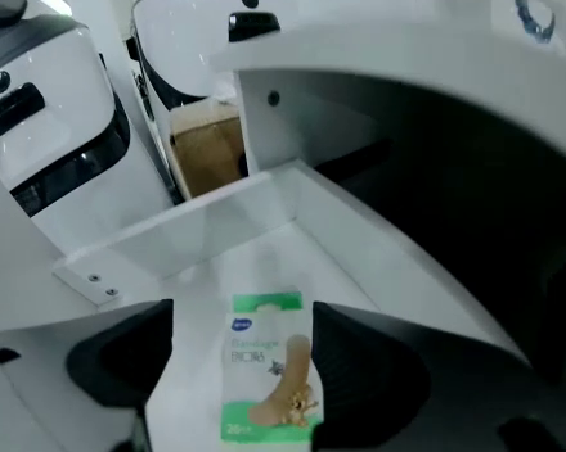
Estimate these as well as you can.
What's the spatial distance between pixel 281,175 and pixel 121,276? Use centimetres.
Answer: 21.8 cm
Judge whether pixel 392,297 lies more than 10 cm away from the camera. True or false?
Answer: true
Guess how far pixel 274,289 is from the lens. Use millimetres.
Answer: 211 mm
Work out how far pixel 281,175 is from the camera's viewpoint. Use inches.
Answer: 8.4 in
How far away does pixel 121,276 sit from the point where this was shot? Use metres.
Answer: 0.170 m
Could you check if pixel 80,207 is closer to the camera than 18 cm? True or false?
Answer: false
